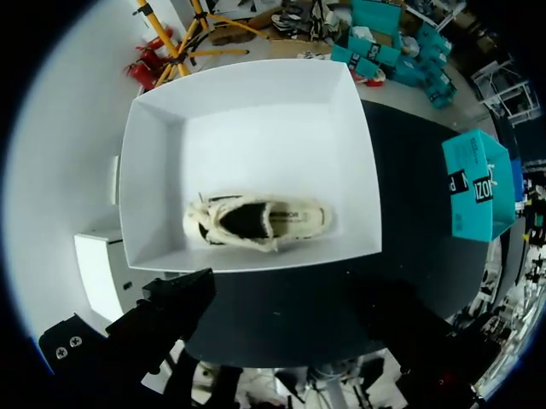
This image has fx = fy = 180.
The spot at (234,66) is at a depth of 20 cm.
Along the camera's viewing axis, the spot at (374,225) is 22 cm out.
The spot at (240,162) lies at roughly 34 cm from the camera.
